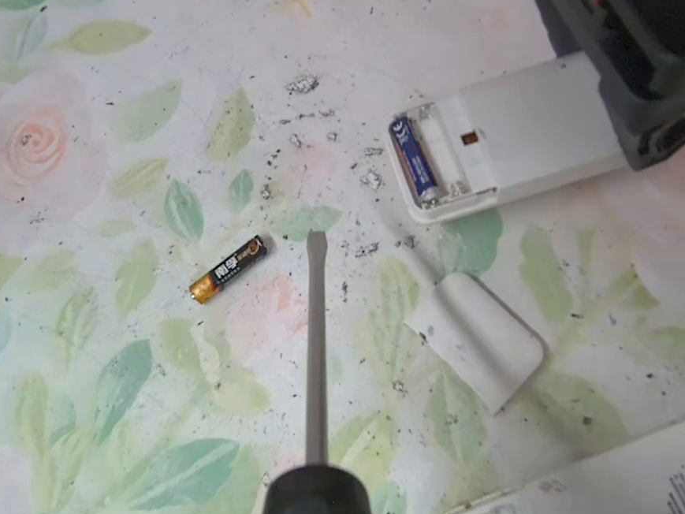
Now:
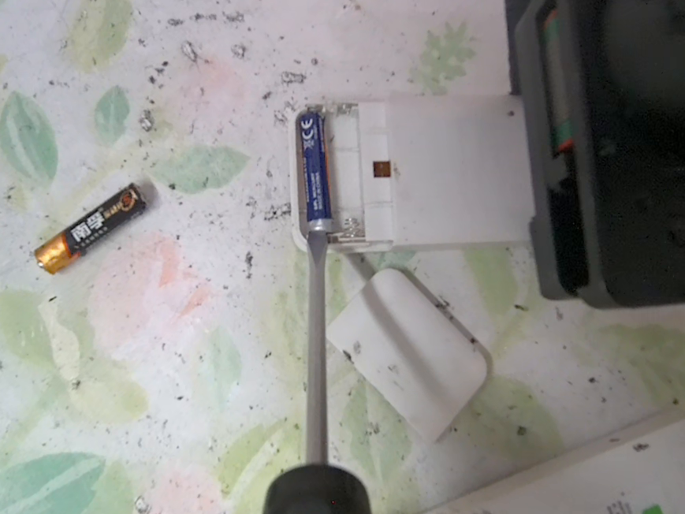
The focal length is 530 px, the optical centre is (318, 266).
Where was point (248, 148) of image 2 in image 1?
[341, 205]
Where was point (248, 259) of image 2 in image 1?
[344, 287]
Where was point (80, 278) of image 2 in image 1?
[219, 307]
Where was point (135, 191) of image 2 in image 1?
[259, 240]
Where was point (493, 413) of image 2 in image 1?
[559, 405]
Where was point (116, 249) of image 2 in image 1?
[245, 285]
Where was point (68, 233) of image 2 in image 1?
[212, 272]
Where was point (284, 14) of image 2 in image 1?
[364, 106]
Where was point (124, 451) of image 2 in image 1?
[253, 437]
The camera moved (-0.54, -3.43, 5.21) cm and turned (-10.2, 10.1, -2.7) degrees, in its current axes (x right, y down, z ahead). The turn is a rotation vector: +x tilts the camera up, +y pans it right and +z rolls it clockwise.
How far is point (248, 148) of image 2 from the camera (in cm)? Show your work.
Same point in image 1: (341, 205)
Lens distortion: small, but non-square pixels can throw off triangulation
Depth by eye ≈ 20.8 cm
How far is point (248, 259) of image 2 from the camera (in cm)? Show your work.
Same point in image 1: (344, 287)
Lens distortion: small
Corrected for the turn = (344, 287) rotated by (10.2, -10.1, 2.7) degrees = (251, 191)
Shift in y = 191 - 259 = -68 px
Pixels from centre = 191 - 266 = -75 px
Depth = (focal length * move down - pixels from centre * move ahead) / shift = (530 * (-3.43) - (-75) * 5.21) / (-68) = (-1817.9 - (-390.75)) / (-68) = -1427.15 / (-68) = 21.0 cm
